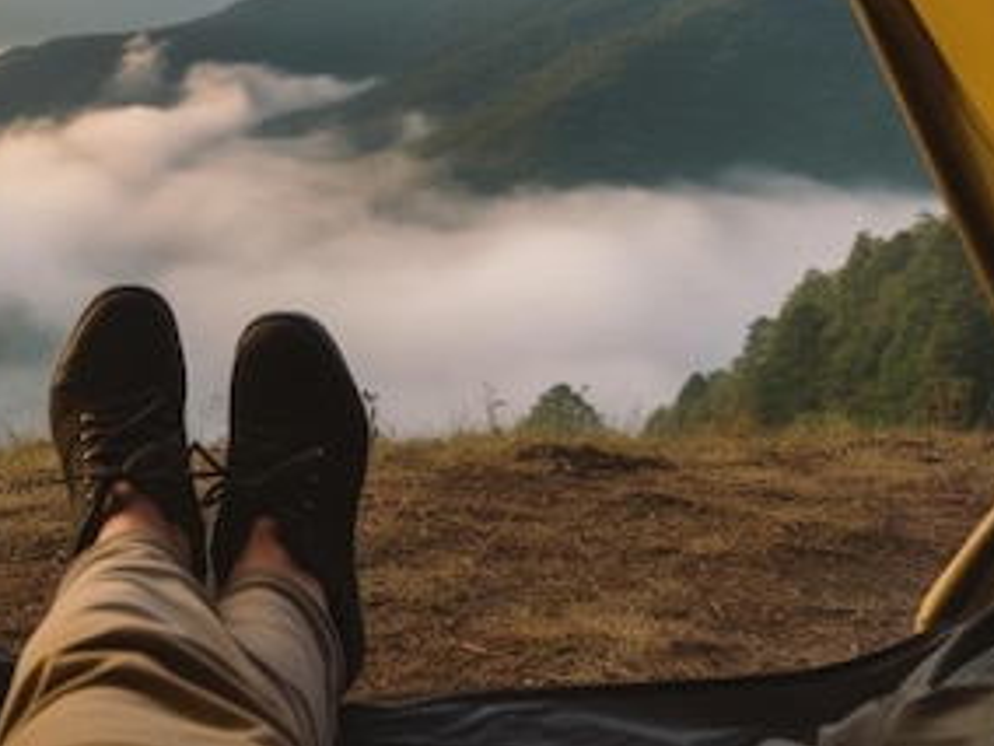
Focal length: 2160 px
**Question:** Quick one: depth of the hiking boot seen at (295, 460)? (Unit: m) Tell me briefly.
**Answer:** The depth is 1.45 m.

**Question:** what is distance of the spot at (250, 492) to the camera
(Unit: m) Tell me briefly.
**Answer:** That's 1.45 m.

**Question:** What's the length of the vector from the hiking boot seen at (295, 460) to the spot at (250, 492)? (Unit: m) Tell me briefly.
**Answer:** Looks like 0.04 m.

**Question:** Please report the distance between the lens and the spot at (253, 387). (Unit: m) Tell me briefly.
**Answer:** The camera is 1.53 m from the spot at (253, 387).

**Question:** how far between the spot at (152, 485) and the spot at (253, 387)
(Unit: m) Tell me briefly.
**Answer:** About 0.13 m apart.

